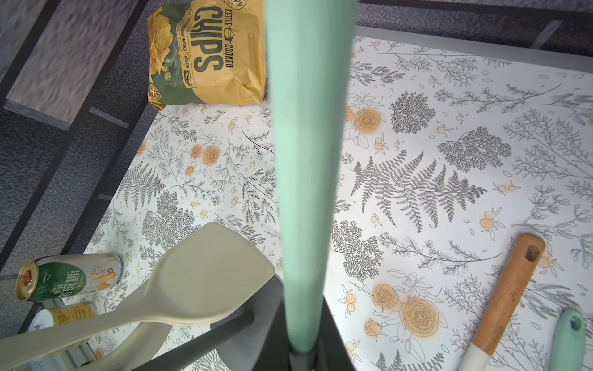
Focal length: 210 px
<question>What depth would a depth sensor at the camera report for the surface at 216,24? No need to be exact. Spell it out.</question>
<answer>fourteen inches</answer>
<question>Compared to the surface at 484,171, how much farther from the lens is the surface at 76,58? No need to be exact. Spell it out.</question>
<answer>five inches</answer>
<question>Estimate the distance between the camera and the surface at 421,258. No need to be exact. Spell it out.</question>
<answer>ten inches</answer>
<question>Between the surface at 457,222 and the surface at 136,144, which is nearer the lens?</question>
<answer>the surface at 457,222</answer>
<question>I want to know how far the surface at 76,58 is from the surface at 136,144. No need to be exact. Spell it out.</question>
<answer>seven inches</answer>
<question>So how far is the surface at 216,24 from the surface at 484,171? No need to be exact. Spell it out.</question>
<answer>eighteen inches</answer>
